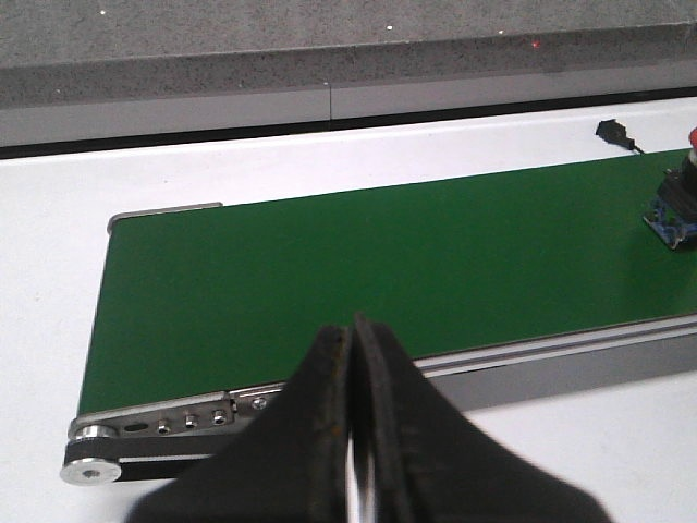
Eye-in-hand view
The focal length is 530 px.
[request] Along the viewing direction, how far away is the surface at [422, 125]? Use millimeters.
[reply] 585 millimeters
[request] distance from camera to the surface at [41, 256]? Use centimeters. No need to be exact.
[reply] 45 centimeters
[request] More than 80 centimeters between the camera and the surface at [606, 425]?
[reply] no
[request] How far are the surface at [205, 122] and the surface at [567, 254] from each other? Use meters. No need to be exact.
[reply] 0.38 meters
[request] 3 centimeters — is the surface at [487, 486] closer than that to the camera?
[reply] no
